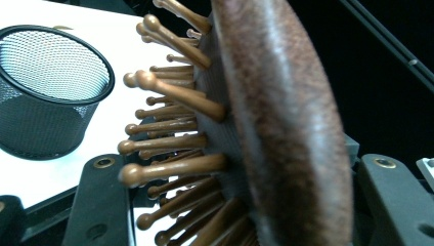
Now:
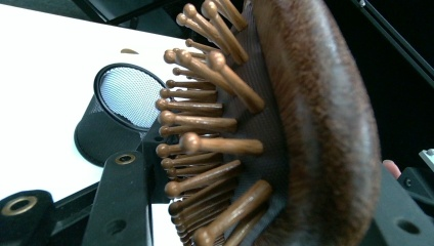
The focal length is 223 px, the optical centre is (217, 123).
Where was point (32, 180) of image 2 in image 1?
out of view
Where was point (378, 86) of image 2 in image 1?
[339, 52]
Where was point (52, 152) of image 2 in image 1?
out of view
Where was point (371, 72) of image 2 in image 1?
[331, 38]
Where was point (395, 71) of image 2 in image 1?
[353, 34]
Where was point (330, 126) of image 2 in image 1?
moved
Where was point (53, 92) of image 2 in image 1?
out of view
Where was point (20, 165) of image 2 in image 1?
out of view
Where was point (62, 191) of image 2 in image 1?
out of view
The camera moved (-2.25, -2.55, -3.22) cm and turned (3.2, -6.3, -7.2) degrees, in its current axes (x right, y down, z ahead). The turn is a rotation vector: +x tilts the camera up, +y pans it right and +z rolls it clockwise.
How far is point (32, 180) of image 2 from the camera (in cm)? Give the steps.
Match in image 1: out of view, so can't triangulate
Depth by eye ~ 21.9 cm
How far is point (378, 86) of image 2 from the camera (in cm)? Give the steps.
Match in image 1: (339, 52)
Lens distortion: small
Corrected for the turn = (339, 52) rotated by (-3.2, 6.3, 7.2) degrees = (379, 79)
Shift in y = 79 - 86 = -7 px, too small to triangulate
Depth by eye ~ 93.6 cm
